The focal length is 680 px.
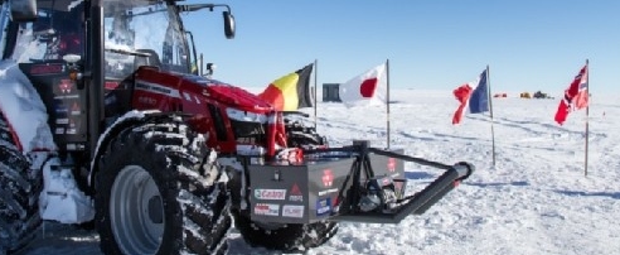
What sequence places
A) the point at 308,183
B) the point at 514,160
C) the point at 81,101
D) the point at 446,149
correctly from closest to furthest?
1. the point at 308,183
2. the point at 81,101
3. the point at 514,160
4. the point at 446,149

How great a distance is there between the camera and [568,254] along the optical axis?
621cm

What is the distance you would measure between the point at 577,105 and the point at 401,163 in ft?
30.3

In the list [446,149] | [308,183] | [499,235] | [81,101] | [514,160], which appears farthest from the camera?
[446,149]

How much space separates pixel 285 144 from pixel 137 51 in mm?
1633

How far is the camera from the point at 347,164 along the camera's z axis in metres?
4.95

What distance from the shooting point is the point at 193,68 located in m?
6.72

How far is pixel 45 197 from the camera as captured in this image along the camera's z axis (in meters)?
5.39

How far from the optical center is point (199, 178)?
14.8 ft

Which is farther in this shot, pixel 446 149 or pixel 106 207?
pixel 446 149

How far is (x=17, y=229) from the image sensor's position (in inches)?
212

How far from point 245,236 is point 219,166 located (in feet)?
5.34

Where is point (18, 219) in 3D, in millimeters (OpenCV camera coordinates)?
(-2354, 737, 5385)

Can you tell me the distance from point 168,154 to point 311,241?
6.52ft

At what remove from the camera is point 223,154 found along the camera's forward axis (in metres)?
5.23

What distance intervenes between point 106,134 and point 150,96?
783 millimetres

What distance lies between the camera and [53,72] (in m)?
5.76

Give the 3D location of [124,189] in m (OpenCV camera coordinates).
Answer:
(-1.41, 0.47, 5.11)

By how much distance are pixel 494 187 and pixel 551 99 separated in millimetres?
48218

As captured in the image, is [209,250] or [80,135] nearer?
[209,250]

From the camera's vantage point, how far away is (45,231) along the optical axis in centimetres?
688

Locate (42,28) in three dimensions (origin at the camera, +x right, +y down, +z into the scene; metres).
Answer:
(-2.36, -0.87, 5.90)

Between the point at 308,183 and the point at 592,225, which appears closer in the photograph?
the point at 308,183
